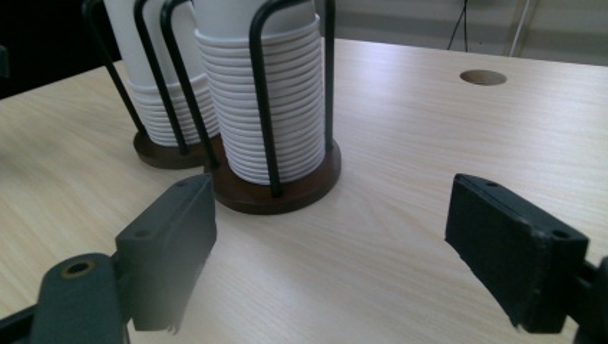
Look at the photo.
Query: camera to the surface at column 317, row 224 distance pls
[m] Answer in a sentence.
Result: The z-distance from the camera to the surface at column 317, row 224 is 0.201 m.
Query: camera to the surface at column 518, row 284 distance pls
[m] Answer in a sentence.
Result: The z-distance from the camera to the surface at column 518, row 284 is 0.071 m.
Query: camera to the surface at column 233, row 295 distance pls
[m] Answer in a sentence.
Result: The z-distance from the camera to the surface at column 233, row 295 is 0.166 m.
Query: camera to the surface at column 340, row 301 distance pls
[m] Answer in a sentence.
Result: The z-distance from the camera to the surface at column 340, row 301 is 0.158 m.
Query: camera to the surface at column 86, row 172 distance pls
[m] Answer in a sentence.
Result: The z-distance from the camera to the surface at column 86, row 172 is 0.272 m.
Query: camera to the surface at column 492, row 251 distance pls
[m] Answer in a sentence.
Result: The z-distance from the camera to the surface at column 492, row 251 is 0.079 m.
